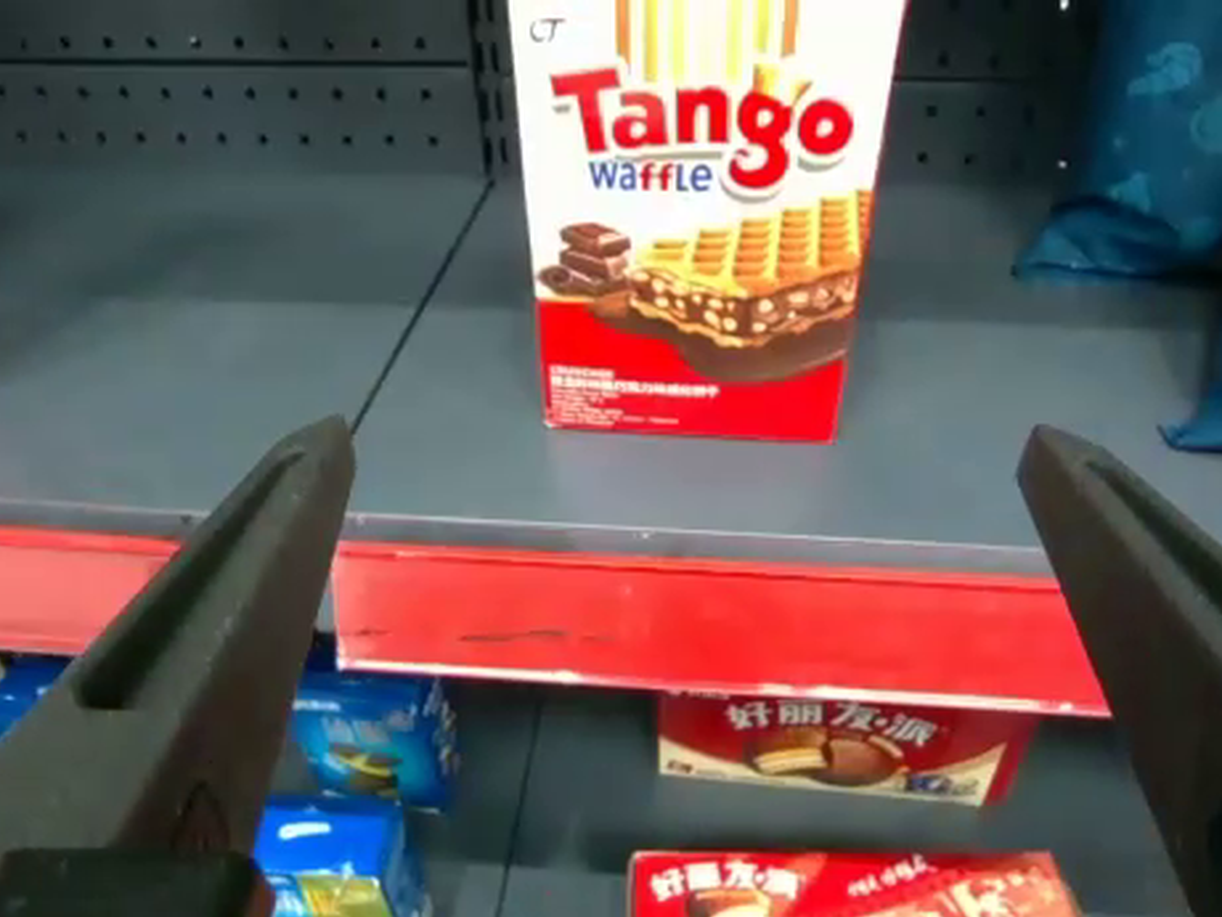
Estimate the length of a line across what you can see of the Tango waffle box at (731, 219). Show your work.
Real size: about 10.8 cm
Edges: (528, 219), (870, 219)
Size in pixels = 870 - 528 = 342 px
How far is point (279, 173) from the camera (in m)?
0.511
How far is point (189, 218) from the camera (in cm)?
45.8
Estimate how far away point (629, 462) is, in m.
0.299
